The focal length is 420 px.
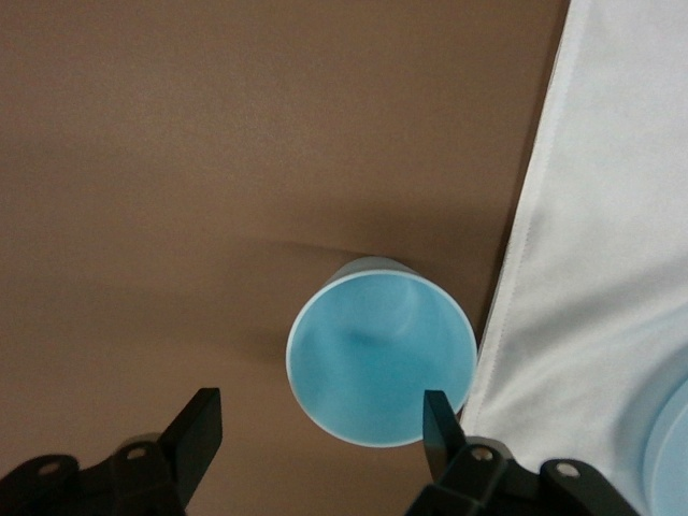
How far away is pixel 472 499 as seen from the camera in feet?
0.290

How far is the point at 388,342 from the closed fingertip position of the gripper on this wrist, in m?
0.092

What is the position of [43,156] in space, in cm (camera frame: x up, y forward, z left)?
(5.9, 23.1, 17.0)

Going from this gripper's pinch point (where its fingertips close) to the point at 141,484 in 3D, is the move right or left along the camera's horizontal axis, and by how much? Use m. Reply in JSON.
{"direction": "left", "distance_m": 0.037}

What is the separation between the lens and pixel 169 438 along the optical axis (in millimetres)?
120

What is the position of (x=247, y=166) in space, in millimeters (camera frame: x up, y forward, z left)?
(54, 232, 55)

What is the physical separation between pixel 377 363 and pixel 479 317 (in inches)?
2.68

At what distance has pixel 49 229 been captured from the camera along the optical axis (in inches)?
9.42

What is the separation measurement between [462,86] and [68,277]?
25.1 cm

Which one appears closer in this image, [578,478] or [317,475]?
[578,478]

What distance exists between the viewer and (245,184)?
23.4cm

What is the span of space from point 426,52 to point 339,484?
0.873 feet

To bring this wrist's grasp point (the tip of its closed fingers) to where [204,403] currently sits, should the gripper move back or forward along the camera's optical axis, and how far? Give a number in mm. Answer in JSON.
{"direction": "back", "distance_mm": 24}

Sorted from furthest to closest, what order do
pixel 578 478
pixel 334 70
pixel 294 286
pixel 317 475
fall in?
pixel 317 475 > pixel 294 286 > pixel 334 70 > pixel 578 478

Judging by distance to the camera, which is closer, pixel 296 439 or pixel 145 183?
pixel 145 183

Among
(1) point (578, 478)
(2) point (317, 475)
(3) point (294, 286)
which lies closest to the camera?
(1) point (578, 478)

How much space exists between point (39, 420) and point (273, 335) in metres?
0.163

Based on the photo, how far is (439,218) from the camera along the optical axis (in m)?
0.237

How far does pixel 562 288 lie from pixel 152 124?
251mm

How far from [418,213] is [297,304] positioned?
0.291 feet

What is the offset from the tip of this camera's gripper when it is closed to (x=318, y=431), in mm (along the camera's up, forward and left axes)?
(-45, 100, 8)

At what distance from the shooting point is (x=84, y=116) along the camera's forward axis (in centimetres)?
22.7

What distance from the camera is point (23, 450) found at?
0.268m

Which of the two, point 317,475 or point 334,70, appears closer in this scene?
point 334,70

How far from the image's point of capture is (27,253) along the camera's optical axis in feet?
0.794

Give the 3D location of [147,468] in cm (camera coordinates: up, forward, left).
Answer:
(-5.2, 10.4, 5.0)

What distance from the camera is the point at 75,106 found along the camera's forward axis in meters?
0.226
